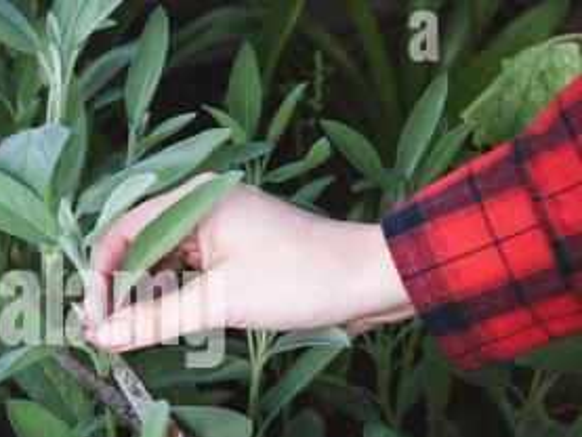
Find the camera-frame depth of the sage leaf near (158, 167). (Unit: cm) 93.1 centimeters
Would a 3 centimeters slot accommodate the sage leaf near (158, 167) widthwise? yes
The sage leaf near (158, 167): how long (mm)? 77 millimeters
